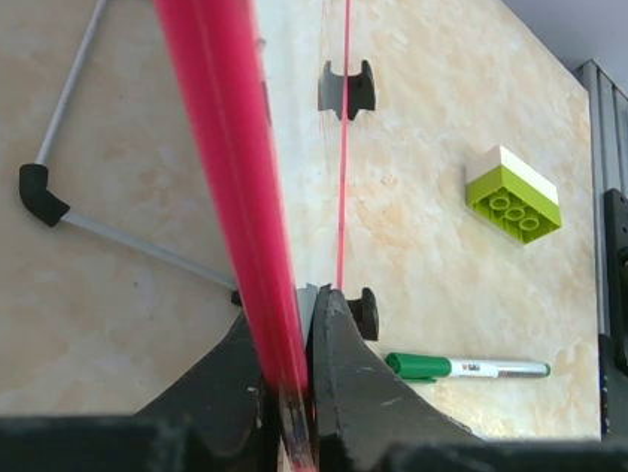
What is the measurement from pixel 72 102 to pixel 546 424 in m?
0.33

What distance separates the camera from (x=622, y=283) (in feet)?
1.76

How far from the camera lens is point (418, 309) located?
37.2 centimetres

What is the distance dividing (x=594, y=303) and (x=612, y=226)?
0.10m

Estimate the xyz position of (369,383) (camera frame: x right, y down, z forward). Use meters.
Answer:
(0.008, 0.020, 0.090)

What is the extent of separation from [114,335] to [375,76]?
27.5 cm

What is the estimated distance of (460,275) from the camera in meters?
0.41

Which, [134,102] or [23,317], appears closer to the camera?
[23,317]

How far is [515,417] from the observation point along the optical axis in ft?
1.28

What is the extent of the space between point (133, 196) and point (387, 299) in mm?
153

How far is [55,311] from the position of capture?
0.774 feet

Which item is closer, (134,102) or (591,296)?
(134,102)

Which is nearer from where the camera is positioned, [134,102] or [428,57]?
[134,102]

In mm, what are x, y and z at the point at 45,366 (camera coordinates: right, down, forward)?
(-95, 46, 226)

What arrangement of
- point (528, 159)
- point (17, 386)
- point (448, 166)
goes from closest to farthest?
1. point (17, 386)
2. point (448, 166)
3. point (528, 159)

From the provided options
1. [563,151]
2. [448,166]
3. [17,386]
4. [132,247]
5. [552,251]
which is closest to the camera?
[17,386]

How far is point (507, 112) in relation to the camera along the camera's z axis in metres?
0.56

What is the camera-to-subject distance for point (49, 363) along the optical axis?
0.746 feet

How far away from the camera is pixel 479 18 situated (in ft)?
1.98

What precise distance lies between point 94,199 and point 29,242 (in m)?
0.04

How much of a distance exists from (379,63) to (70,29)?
0.757ft

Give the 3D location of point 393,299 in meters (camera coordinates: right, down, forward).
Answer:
(0.044, 0.035, 0.362)

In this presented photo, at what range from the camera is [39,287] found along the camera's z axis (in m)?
0.24
